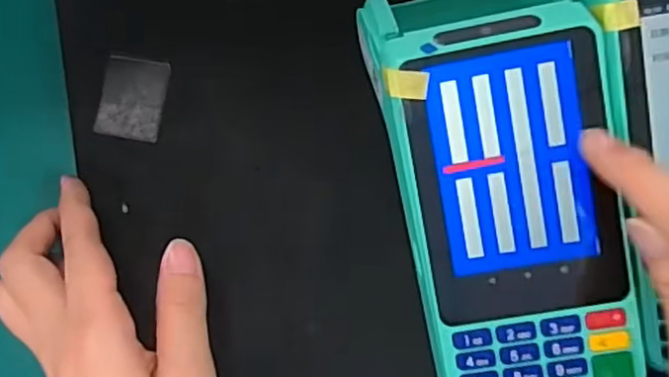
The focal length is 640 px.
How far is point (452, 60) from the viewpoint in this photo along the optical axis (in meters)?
0.238

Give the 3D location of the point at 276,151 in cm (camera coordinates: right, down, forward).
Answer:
(-2.7, -1.7, 29.0)

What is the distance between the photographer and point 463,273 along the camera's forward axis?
255mm

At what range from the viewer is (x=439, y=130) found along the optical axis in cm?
24.4

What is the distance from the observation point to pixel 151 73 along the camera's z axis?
292 mm

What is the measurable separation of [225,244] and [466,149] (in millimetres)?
108

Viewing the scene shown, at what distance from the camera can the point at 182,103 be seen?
0.292 meters

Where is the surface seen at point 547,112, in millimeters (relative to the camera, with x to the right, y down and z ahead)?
(75, -28, 247)

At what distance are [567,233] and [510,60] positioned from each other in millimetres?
67

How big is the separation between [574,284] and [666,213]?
0.048 metres

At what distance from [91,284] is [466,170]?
0.485 feet

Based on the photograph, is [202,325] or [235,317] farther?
[235,317]

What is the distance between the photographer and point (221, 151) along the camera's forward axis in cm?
28.8

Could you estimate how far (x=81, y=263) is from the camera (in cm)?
24.3

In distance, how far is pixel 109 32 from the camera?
289 millimetres

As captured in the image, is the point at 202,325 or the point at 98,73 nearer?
the point at 202,325

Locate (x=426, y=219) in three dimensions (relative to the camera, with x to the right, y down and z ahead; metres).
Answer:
(0.032, 0.011, 0.250)

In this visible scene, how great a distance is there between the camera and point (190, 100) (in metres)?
0.292

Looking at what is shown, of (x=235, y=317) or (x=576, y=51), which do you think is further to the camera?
(x=235, y=317)

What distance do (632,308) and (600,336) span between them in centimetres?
1.6

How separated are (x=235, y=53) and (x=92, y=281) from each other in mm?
123
